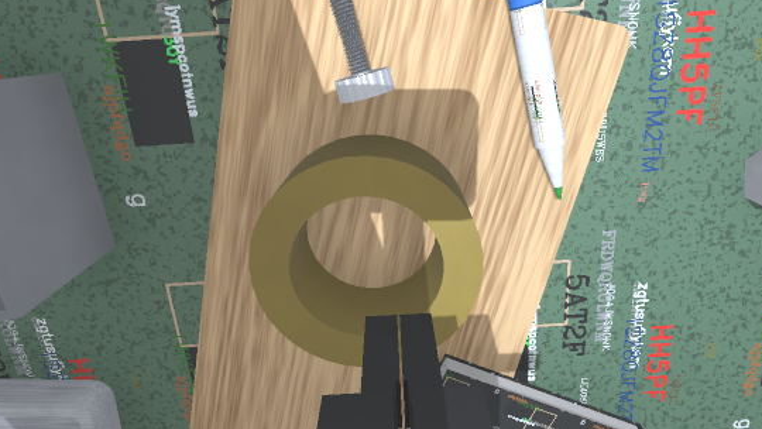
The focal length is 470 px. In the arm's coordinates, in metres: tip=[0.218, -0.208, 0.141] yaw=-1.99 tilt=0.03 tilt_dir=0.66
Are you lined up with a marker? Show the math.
Marker: pixel (538, 75)
Going straight down, the gripper lands at: (398, 237)
Gap right in the image ≈ 0.074 m
Gap up in the image ≈ 0.092 m
Image right, in the arm's axes = (cos(yaw), sin(yaw)) = (cos(-1.99), sin(-1.99)) = (-0.407, -0.913)
Image up, in the arm's axes = (-sin(yaw), cos(yaw)) = (0.913, -0.407)
Move = gap right × image right + gap up × image up = 0.074 × (-0.407, -0.913) + 0.092 × (0.913, -0.407) = (0.054, -0.105) m
New position = tip + move = (0.218, -0.208) + (0.054, -0.105) = (0.272, -0.313) m
Length of the move = √(0.054² + (-0.105)²) = 0.118 m
Lined up (within 0.02 m)? 0.118 ≥ 0.02, so no
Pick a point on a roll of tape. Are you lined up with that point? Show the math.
Roll of tape: pixel (342, 305)
Going straight down, the gripper lands at: (398, 237)
Gap right in the image ≈ -0.033 m
Gap up in the image ≈ -0.029 m
Image right, in the arm's axes = (cos(yaw), sin(yaw)) = (cos(-1.99), sin(-1.99)) = (-0.407, -0.913)
Image up, in the arm's axes = (-sin(yaw), cos(yaw)) = (0.913, -0.407)
Move = gap right × image right + gap up × image up = -0.033 × (-0.407, -0.913) + (-0.029) × (0.913, -0.407) = (-0.013, 0.042) m
New position = tip + move = (0.218, -0.208) + (-0.013, 0.042) = (0.205, -0.166) m
Length of the move = √((-0.013)² + 0.042²) = 0.044 m
Lined up (within 0.02 m)? 0.044 ≥ 0.02, so no
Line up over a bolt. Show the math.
Bolt: pixel (361, 76)
Going straight down, the gripper lands at: (398, 237)
Gap right in the image ≈ -0.013 m
Gap up in the image ≈ 0.096 m
Image right, in the arm's axes = (cos(yaw), sin(yaw)) = (cos(-1.99), sin(-1.99)) = (-0.407, -0.913)
Image up, in the arm's axes = (-sin(yaw), cos(yaw)) = (0.913, -0.407)
Move = gap right × image right + gap up × image up = -0.013 × (-0.407, -0.913) + 0.096 × (0.913, -0.407) = (0.093, -0.027) m
New position = tip + move = (0.218, -0.208) + (0.093, -0.027) = (0.311, -0.235) m
Length of the move = √(0.093² + (-0.027)²) = 0.097 m
Already lined up (within 0.02 m)? 0.097 ≥ 0.02, so no
